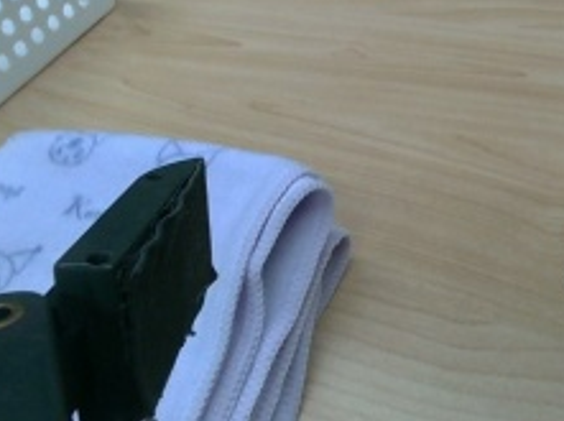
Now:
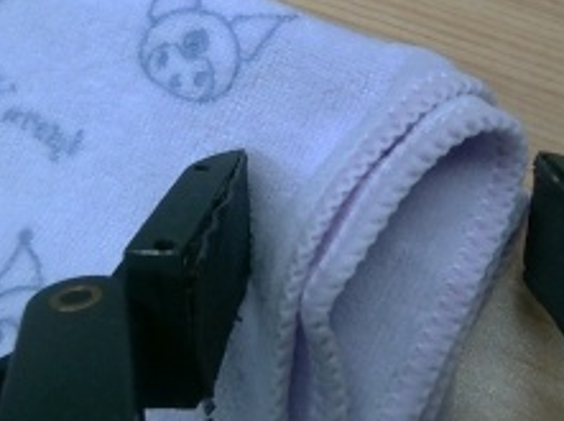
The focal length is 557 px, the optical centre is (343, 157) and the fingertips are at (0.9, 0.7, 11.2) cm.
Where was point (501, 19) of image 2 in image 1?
[343, 158]
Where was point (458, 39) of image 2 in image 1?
[320, 170]
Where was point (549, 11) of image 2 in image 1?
[368, 153]
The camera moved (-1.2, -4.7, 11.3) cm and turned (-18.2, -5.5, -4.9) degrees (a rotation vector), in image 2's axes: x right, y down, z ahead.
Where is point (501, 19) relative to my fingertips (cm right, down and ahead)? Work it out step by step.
Same point in image 1: (343, 158)
Lens distortion: small
Without the rotation = (343, 158) rotated by (18.2, 5.5, 4.9) degrees = (406, -23)
Parallax in x = 406 - 501 = -95 px
Pixels from centre = 406 - 343 = 63 px
Depth = (focal length · move right - pixels from centre · move ahead) / parallax = (557 · (-1.2) - 63 · 11.3) / (-95) = (-668.4 - 711.9) / (-95) = -1380.3 / (-95) = 14.5 cm
Right of the camera = (x - centre x) · depth / focal length = (501 - 343) · 14.5 / 557 = 4.1 cm
Down from the camera = (y - centre y) · depth / focal length = (19 - 157) · 14.5 / 557 = -3.6 cm
Offset = (right, down, depth) - fingertips = (4.1, -3.6, 14.5) - (0.9, 0.7, 11.2) = (3.2, -4.3, 3.3) cm
Would the fingertips close on that exact spot? no
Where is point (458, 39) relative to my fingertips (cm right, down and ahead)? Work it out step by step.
Same point in image 1: (320, 170)
Lens distortion: small
Without the rotation = (320, 170) rotated by (18.2, 5.5, 4.9) degrees = (381, -12)
Parallax in x = 381 - 458 = -77 px
Pixels from centre = 381 - 343 = 38 px
Depth = (focal length · move right - pixels from centre · move ahead) / parallax = (557 · (-1.2) - 38 · 11.3) / (-77) = (-668.4 - 429.4) / (-77) = -1097.8 / (-77) = 14.3 cm
Right of the camera = (x - centre x) · depth / focal length = (458 - 343) · 14.3 / 557 = 3.0 cm
Down from the camera = (y - centre y) · depth / focal length = (39 - 157) · 14.3 / 557 = -3.0 cm
Offset = (right, down, depth) - fingertips = (3.0, -3.0, 14.3) - (0.9, 0.7, 11.2) = (2.1, -3.7, 3.1) cm
Would the fingertips close on that exact spot? no
